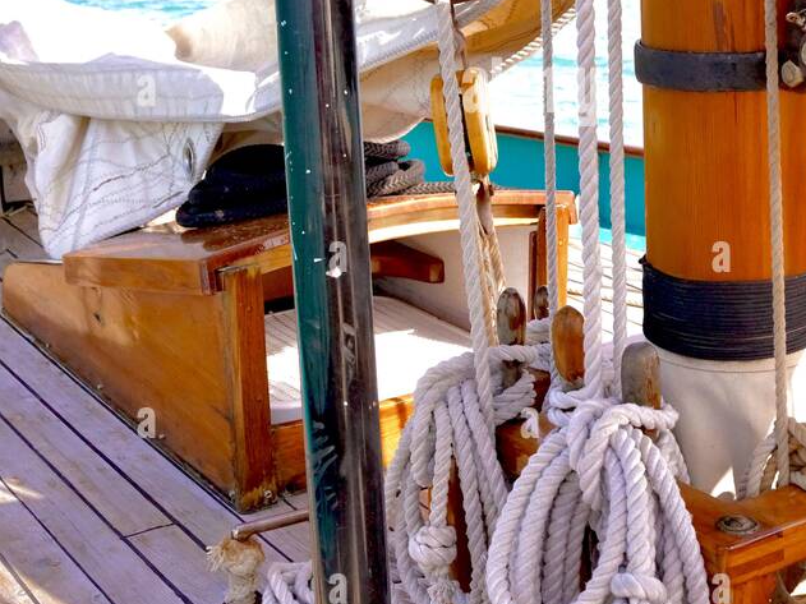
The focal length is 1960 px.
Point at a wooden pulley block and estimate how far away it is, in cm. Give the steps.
Location: (470, 123)
Edges: (460, 73), (474, 175)
Size in pixels = √((474 - 460)² + (175 - 73)²) = 103 px
Real size ≈ 16.9 cm
Distance from the camera = focal length · real size / size in pixels = 1960 · 16.9 / 103 = 321.6 cm
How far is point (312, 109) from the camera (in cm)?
225.7
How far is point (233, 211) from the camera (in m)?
4.23
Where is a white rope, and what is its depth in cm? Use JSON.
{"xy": [623, 580], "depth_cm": 267.9}
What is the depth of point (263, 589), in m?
3.50
